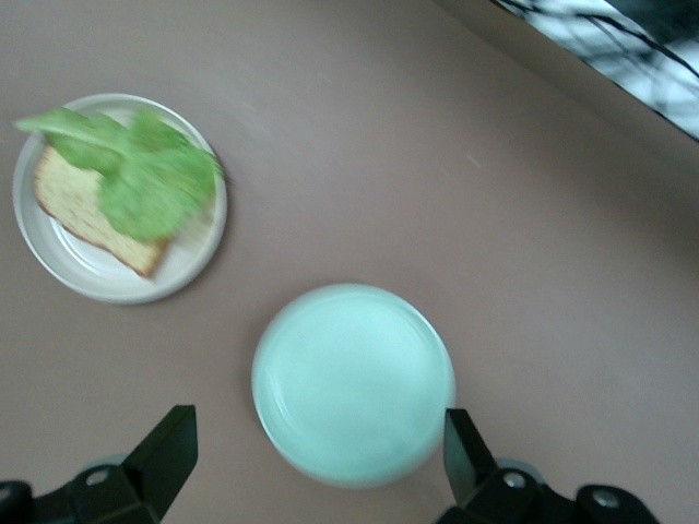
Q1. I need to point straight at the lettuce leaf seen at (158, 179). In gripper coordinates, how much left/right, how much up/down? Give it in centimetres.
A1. 17.0 centimetres left and 11.2 centimetres up

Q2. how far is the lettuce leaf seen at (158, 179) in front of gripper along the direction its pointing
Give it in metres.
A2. Approximately 0.250 metres

